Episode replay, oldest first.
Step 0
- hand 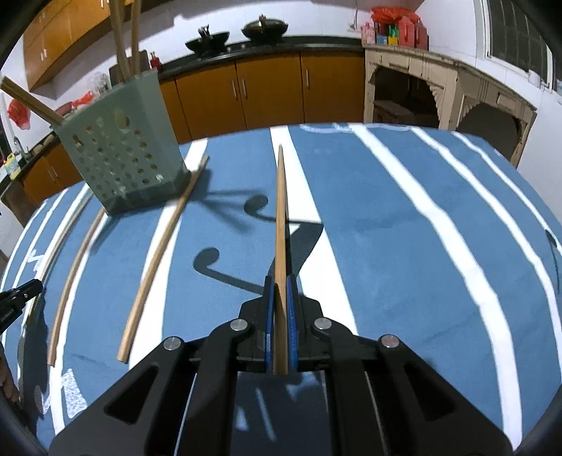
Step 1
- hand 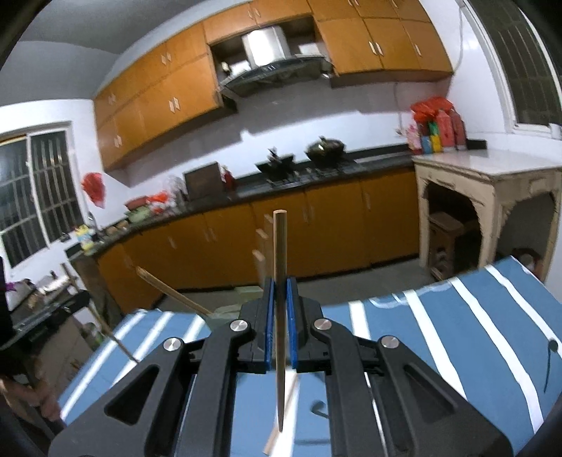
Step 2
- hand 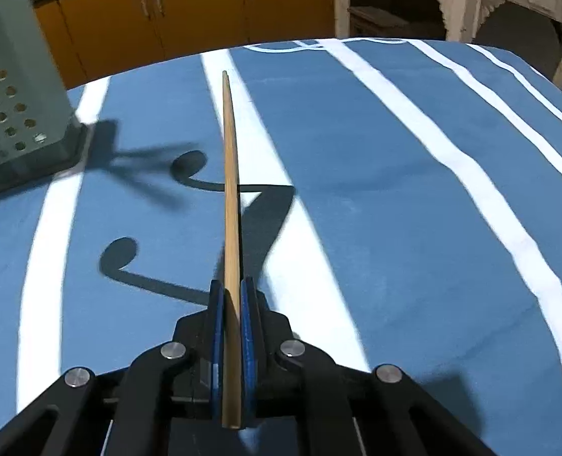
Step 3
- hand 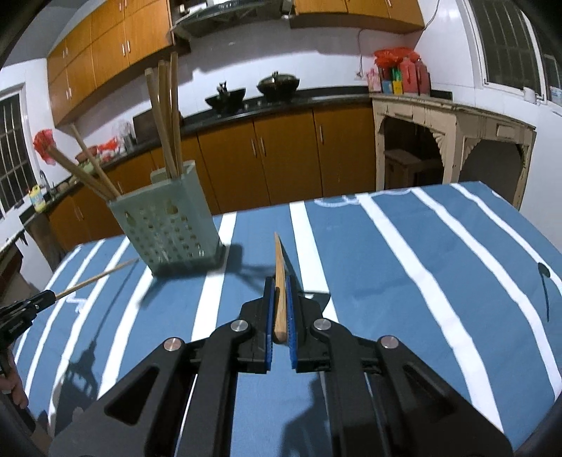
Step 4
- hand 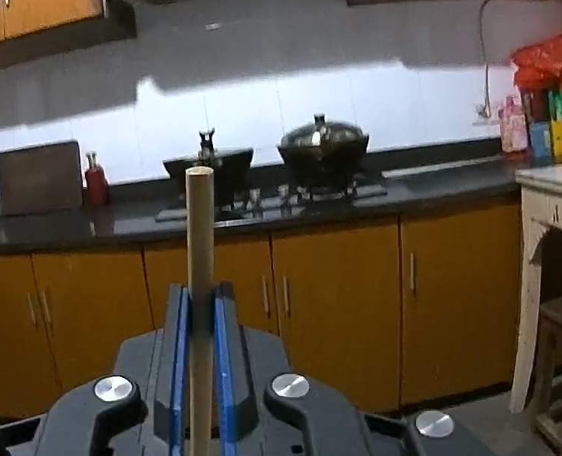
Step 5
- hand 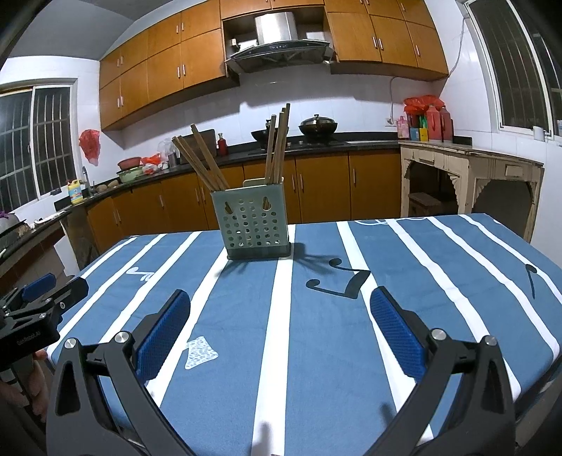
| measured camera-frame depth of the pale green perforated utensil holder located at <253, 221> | 39.2 centimetres |
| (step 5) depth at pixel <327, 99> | 174.3 centimetres |
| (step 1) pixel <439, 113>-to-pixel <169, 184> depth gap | 83.6 centimetres |
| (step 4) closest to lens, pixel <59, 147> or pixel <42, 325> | pixel <42, 325> |
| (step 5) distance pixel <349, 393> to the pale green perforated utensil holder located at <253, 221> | 31.6 centimetres |
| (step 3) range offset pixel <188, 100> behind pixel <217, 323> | 134.0 centimetres |
